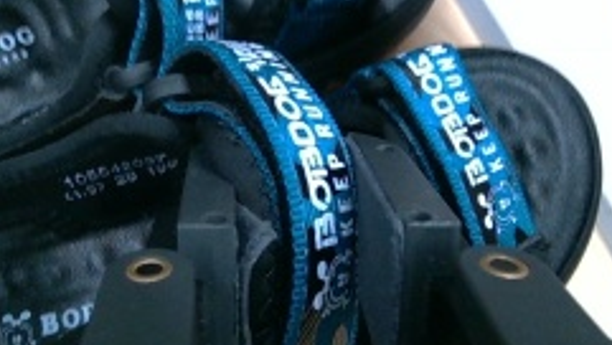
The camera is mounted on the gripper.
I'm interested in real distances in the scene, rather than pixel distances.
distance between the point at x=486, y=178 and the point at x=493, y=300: 40 mm.
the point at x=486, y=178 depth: 102 mm.
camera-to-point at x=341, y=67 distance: 163 mm.
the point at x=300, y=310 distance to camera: 83 mm.
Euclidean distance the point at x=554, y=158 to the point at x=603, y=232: 57 mm.
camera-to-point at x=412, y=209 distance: 77 mm.
